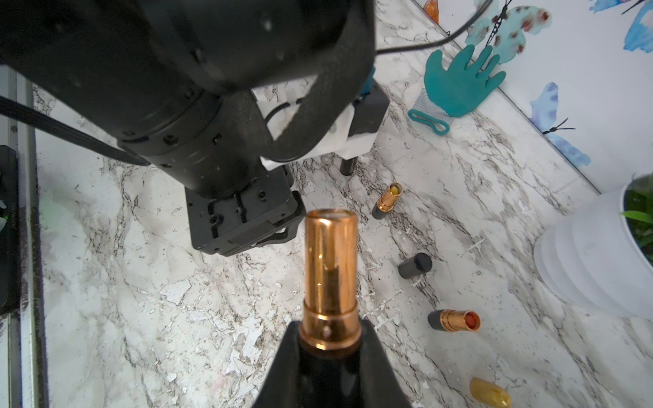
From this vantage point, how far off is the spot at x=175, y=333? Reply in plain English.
The range from the camera to the spot at x=175, y=333 is 9.7 in.
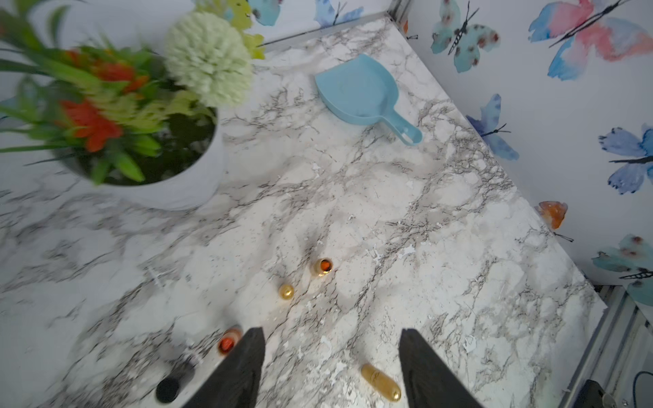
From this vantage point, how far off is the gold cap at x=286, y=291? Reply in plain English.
The range from the camera to the gold cap at x=286, y=291 is 10.4 in.
